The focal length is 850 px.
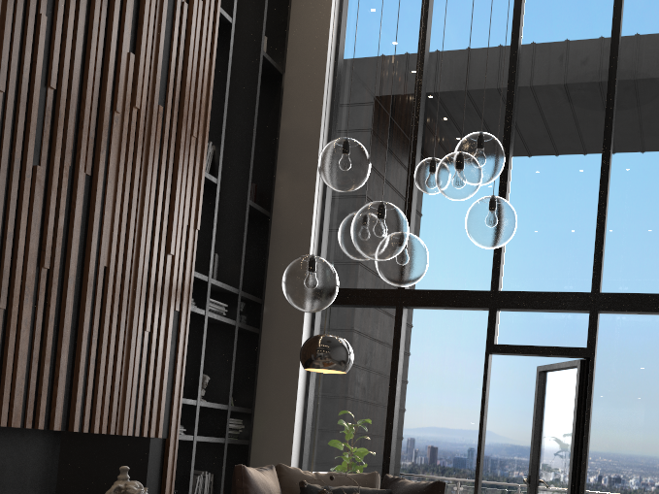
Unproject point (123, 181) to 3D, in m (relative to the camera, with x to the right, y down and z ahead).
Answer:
(-1.36, -0.41, 5.95)

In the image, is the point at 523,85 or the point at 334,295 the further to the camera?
the point at 523,85

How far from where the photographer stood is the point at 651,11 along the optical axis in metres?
7.58

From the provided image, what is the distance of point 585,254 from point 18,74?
4.54 meters

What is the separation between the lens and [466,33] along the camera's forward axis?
26.9 feet

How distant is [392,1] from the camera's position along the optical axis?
8.59 meters

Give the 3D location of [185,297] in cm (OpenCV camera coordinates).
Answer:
(-108, 39, 655)

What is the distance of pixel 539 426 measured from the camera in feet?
25.1

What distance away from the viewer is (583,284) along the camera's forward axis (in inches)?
283

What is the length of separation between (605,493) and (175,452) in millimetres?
3500

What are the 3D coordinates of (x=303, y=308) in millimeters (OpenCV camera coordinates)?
(-109, 252, 3553)

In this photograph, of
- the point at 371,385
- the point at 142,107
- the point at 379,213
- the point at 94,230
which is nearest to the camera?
the point at 379,213

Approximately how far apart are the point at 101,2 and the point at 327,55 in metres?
2.94

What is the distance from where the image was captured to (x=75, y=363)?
17.7 feet

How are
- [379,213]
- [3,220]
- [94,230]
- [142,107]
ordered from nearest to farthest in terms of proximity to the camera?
[379,213] → [3,220] → [94,230] → [142,107]

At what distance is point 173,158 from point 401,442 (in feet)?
10.2

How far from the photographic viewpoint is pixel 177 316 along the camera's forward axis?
6.46m

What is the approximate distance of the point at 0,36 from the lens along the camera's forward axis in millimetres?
5028

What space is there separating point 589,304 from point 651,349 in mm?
632

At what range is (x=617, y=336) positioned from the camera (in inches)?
275

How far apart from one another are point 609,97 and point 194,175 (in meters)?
3.52

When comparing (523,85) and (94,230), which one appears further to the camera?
(523,85)
